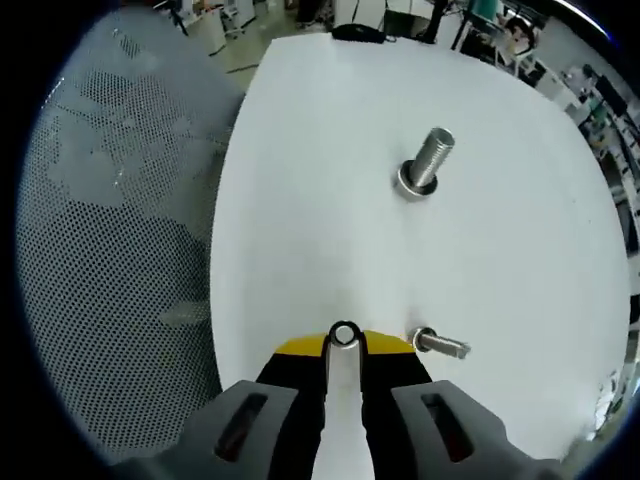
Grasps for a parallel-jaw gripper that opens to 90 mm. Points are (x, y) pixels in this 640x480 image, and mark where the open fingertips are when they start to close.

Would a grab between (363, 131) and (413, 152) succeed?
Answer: No

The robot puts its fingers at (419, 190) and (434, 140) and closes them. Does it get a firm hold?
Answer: Yes

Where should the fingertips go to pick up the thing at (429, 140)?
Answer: [[397, 148], [455, 178]]

